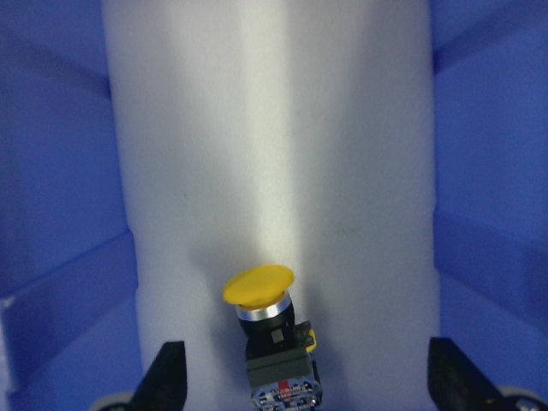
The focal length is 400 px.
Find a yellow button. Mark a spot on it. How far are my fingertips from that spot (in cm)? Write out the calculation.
Where the fingertips would meet: at (305, 348), depth ≈ 16.0 cm
Yellow button: at (261, 291), depth ≈ 20.3 cm
Forward = object depth - fingertip depth = 20.3 - 16.0 = 4.3 cm
Right of the fingertips ≈ -1.9 cm
Down from the fingertips ≈ -1.4 cm
Straight-line distance = √(forward² + right² + down²) = √(4.3² + (-1.9)² + (-1.4)²) = 4.9 cm
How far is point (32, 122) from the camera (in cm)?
14.1
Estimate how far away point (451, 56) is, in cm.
19.4
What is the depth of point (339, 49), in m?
0.214
